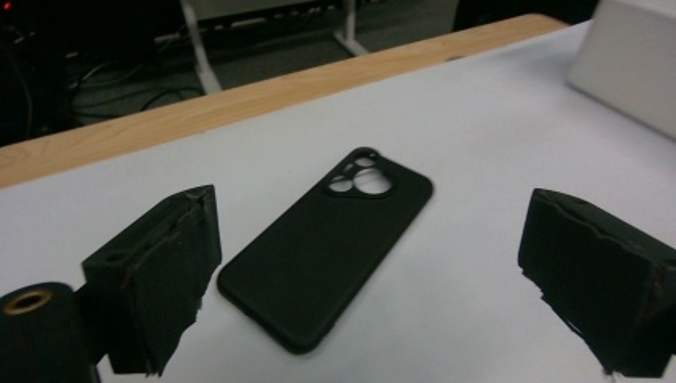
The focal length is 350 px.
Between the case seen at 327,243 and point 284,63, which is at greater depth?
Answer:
point 284,63
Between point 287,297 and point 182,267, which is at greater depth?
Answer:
point 287,297
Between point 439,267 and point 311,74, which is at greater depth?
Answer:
point 311,74
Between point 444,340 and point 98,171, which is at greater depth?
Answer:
point 98,171
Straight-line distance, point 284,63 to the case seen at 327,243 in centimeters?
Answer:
167.2
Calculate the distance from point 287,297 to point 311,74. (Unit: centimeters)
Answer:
32.0
